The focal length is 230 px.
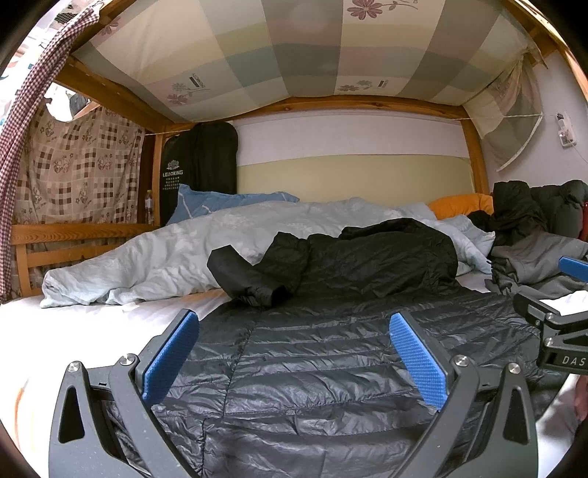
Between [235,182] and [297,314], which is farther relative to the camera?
[235,182]

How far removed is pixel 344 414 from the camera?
13.7cm

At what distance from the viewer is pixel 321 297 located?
0.49m

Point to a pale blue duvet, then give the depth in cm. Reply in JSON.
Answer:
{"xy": [165, 254], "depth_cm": 67.6}

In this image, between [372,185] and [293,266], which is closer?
[293,266]

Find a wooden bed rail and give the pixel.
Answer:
(74,235)

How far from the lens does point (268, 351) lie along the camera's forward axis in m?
0.26

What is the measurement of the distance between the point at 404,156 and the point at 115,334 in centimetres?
141.0

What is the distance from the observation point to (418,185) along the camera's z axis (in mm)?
1096

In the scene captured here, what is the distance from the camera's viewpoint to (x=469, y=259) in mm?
544

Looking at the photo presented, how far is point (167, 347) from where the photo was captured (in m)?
0.07

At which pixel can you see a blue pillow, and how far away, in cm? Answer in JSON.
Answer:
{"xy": [221, 202], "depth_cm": 111.0}

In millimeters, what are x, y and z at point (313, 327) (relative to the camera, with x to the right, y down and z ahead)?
(32, 125, 331)

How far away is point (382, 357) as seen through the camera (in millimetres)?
215

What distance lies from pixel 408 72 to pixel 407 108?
39.3cm

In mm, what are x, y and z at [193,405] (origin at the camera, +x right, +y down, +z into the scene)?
(-90, 145, 153)

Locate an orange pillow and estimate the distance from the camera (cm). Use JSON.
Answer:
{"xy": [459, 204], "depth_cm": 89.5}

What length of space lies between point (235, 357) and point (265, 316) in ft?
0.52

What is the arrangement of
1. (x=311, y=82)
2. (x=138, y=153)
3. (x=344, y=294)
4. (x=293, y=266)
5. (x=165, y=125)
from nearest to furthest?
1. (x=344, y=294)
2. (x=293, y=266)
3. (x=311, y=82)
4. (x=138, y=153)
5. (x=165, y=125)

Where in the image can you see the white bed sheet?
(92, 324)

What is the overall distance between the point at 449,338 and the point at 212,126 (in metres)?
1.37

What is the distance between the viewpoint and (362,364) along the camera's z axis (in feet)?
0.69
